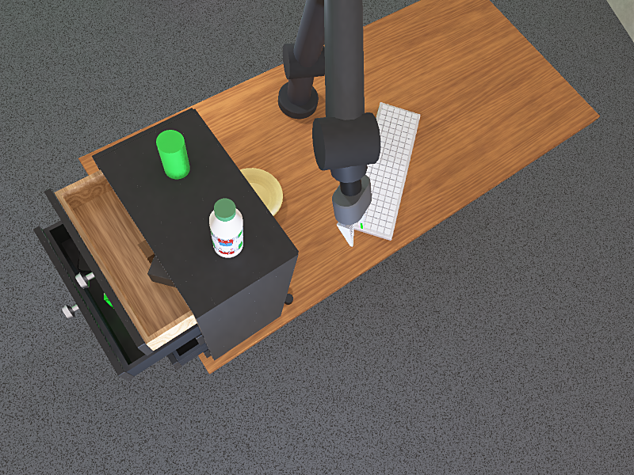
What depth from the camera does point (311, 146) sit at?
4.786 ft

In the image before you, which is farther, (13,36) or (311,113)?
(13,36)

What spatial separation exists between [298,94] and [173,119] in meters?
0.594

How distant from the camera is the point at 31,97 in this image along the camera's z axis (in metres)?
2.180

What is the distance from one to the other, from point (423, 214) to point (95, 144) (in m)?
1.479

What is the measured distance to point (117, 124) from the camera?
2.187 metres

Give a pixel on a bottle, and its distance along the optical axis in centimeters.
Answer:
(227, 228), 71.3 centimeters

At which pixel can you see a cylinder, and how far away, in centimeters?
[173,153], 77.7 centimeters

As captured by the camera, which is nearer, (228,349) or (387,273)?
(228,349)

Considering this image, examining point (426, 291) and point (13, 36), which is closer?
point (426, 291)

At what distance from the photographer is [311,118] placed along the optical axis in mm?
1494

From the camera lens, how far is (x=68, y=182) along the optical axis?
206.0 cm

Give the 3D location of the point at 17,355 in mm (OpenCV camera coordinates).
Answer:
(-1075, 423, 1796)

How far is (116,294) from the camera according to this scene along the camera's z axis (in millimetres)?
791

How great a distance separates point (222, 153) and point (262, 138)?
0.582 metres

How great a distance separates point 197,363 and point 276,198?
2.734 ft

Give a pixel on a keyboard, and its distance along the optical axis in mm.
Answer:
(389, 169), 1445 mm

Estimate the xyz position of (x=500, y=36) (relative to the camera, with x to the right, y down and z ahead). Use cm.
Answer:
(63.1, -69.4, 171.9)

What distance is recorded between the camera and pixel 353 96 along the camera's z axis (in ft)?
2.794

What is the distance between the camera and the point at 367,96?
1.551 meters
